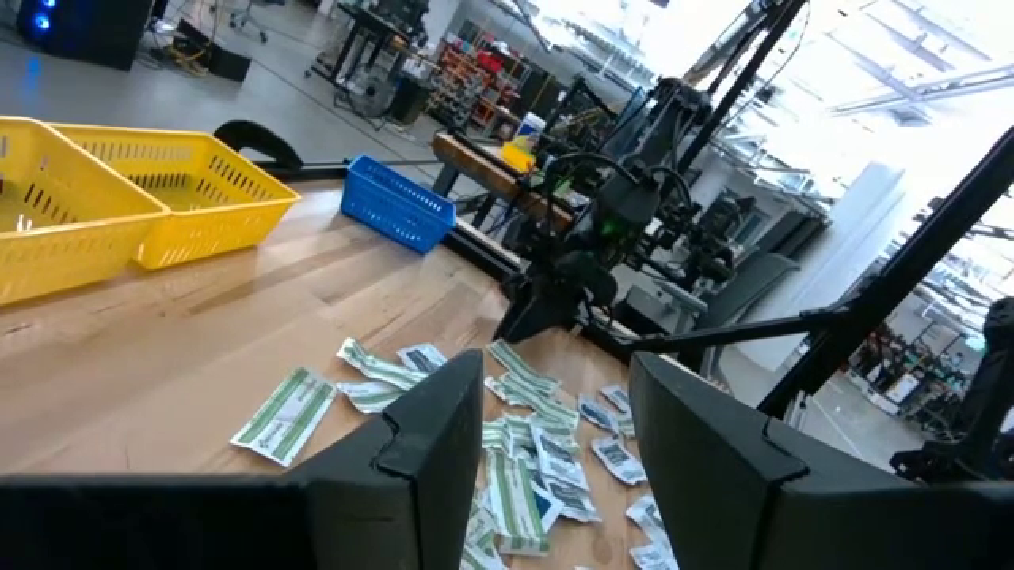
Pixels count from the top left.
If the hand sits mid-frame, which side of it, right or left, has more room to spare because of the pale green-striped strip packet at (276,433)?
Right.
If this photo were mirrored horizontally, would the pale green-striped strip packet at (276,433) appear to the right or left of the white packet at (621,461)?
Right.
